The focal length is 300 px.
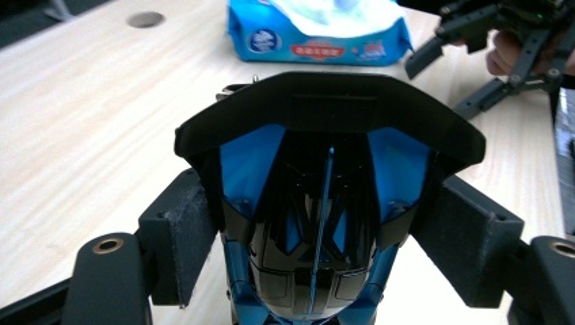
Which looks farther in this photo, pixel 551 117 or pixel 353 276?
pixel 551 117

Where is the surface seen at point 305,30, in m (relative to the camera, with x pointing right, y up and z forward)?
(0.019, 0.137, 0.303)

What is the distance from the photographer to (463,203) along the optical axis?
0.071 meters

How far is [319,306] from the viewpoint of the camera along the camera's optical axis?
0.281ft

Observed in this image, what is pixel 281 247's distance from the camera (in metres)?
0.078

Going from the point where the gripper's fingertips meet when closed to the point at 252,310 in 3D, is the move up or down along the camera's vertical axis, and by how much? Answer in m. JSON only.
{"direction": "down", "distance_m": 0.041}

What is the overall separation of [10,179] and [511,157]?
441 mm

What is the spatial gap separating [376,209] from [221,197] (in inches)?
1.57

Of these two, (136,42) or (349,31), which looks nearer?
(349,31)

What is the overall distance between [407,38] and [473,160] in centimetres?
30.7

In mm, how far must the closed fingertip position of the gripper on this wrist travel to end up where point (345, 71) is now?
276

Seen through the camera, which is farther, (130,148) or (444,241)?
(130,148)

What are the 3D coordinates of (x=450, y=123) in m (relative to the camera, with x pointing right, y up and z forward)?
(0.034, 0.008, 0.061)

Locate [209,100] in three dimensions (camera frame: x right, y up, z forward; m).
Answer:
(-0.082, 0.065, 0.309)

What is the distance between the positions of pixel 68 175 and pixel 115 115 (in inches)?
2.93

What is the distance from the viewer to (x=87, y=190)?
0.768 ft

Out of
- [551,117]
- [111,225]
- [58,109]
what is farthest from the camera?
[551,117]

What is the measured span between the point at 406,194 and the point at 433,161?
10mm

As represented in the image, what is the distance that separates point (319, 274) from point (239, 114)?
0.048 metres

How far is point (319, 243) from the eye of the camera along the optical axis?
0.077 metres

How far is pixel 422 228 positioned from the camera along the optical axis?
3.35 inches

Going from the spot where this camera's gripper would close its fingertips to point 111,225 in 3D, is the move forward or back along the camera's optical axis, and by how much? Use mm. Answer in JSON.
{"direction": "forward", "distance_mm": 102}

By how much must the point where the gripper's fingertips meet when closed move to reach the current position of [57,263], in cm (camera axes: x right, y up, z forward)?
(-16.5, -6.1, 8.4)

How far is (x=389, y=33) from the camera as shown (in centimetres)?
32.3

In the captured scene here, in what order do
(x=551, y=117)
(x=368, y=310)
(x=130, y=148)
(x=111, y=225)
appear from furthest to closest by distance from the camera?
(x=551, y=117) → (x=130, y=148) → (x=111, y=225) → (x=368, y=310)

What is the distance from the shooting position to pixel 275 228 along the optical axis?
0.253 ft

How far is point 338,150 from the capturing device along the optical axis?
0.071 meters
